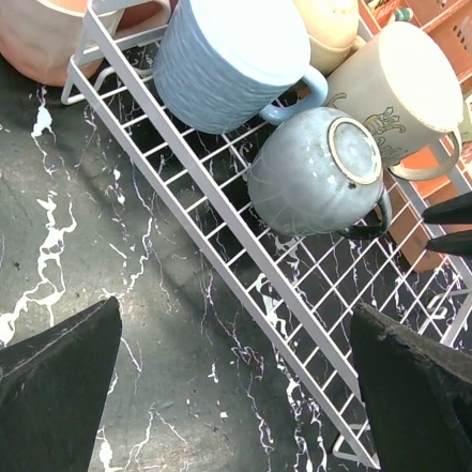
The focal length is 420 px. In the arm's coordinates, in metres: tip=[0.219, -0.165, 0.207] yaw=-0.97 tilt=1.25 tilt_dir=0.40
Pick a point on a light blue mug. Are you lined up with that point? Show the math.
Light blue mug: at (230, 56)
Spot straight below the gripper: (98, 356)
Error right in the picture ≈ 0.030 m
Error up in the picture ≈ 0.182 m
Picture right, in the arm's axes = (cos(yaw), sin(yaw)) = (cos(-0.97), sin(-0.97)) = (0.565, -0.825)
Picture up, in the arm's axes = (-sin(yaw), cos(yaw)) = (0.825, 0.565)
Move = error right × picture right + error up × picture up = 0.030 × (0.565, -0.825) + 0.182 × (0.825, 0.565) = (0.167, 0.078) m
Target = tip + move = (0.219, -0.165) + (0.167, 0.078) = (0.386, -0.087) m
Length of the move = √(0.167² + 0.078²) = 0.184 m
Lined up (within 0.02 m)? 0.184 ≥ 0.02, so no
